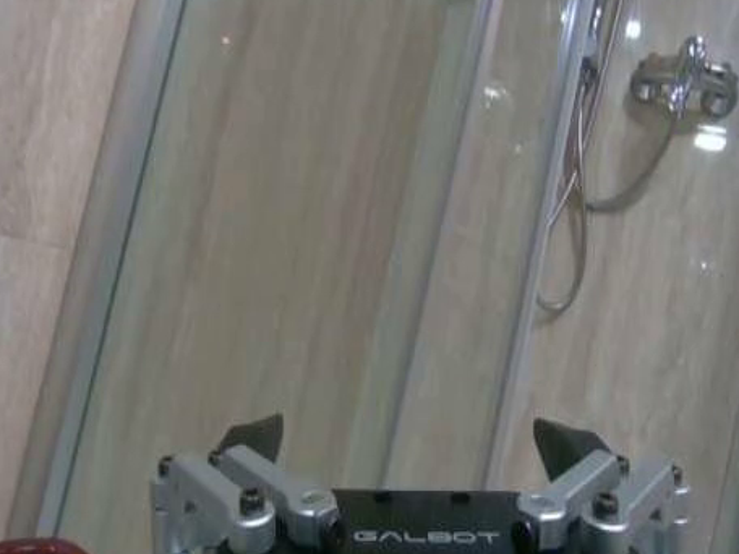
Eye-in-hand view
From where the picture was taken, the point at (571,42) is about 50.3 centimetres away.
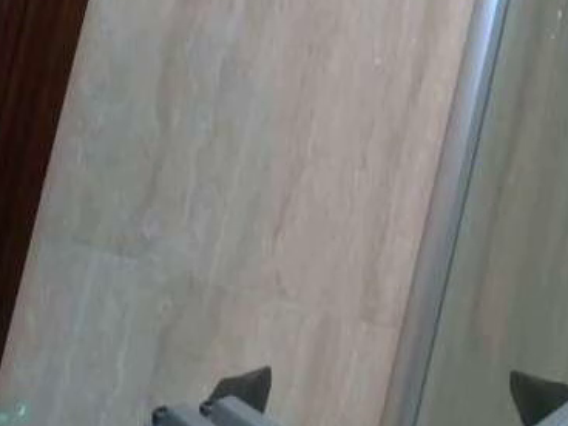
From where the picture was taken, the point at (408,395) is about 70.3 centimetres away.
